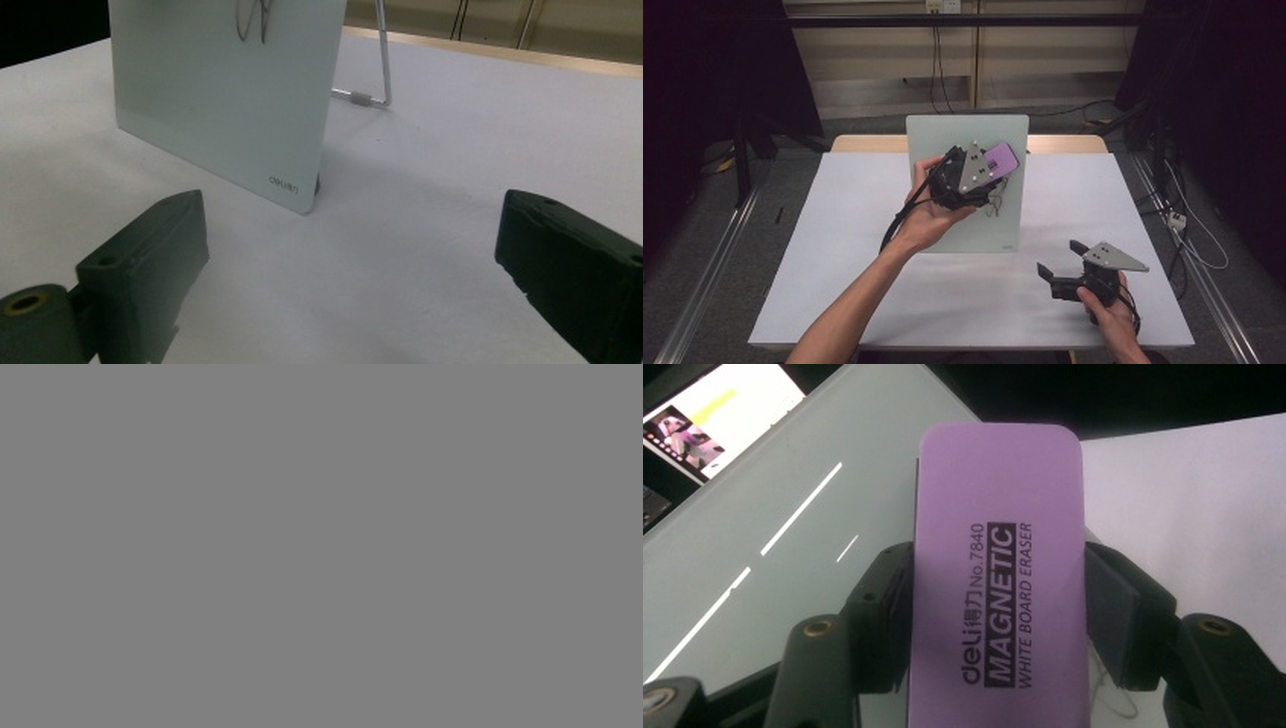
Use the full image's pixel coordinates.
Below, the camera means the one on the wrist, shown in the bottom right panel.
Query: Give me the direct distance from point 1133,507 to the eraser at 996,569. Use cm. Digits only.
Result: 34.4
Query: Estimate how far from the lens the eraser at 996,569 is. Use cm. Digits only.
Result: 8.3
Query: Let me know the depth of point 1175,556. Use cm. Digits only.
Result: 30.6
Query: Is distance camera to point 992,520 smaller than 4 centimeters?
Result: Nope
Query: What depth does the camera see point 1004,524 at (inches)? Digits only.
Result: 3.3
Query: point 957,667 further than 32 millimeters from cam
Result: Yep
